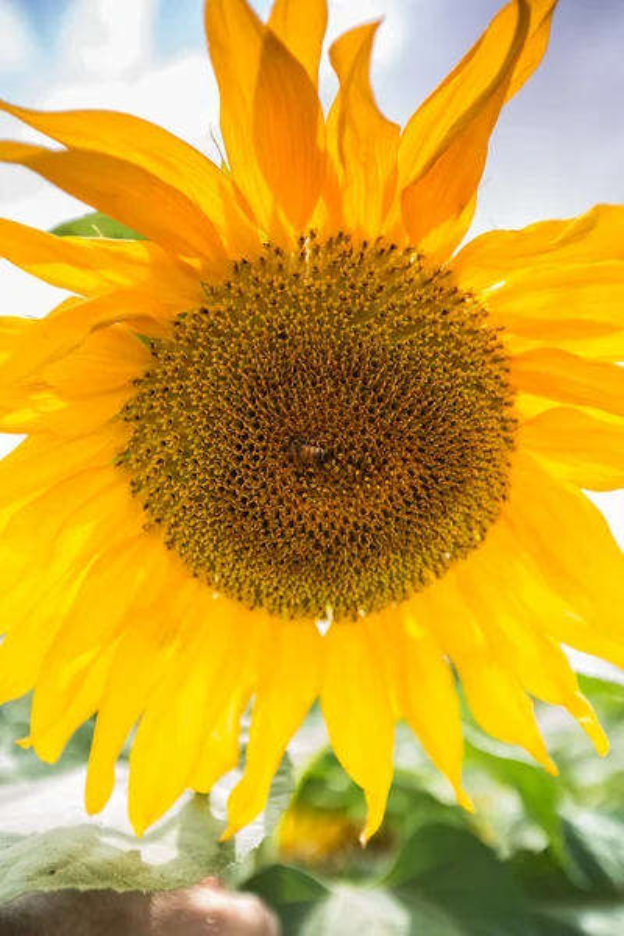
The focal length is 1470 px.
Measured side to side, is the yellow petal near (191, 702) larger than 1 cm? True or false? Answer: true
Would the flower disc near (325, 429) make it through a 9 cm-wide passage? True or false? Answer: false
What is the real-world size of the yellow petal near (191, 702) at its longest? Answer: roughly 9.5 cm
